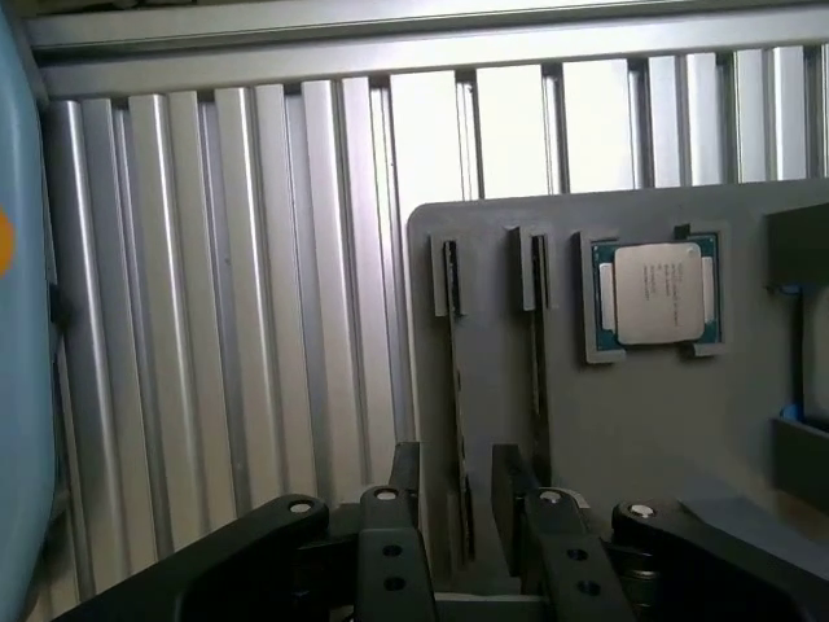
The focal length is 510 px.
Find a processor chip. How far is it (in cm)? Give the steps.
Pixel: (661, 297)
Endpoints: (657, 243), (663, 342)
Apparent span = √((663 - 657)² + (342 - 243)²) = 99 px
Actual span ≈ 4.2 cm
Distance from the camera = focal length × actual span / apparent span = 510 × 4.2 / 99 = 21.6 cm
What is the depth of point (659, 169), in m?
0.23
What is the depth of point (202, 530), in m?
0.24
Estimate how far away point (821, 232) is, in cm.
19.7
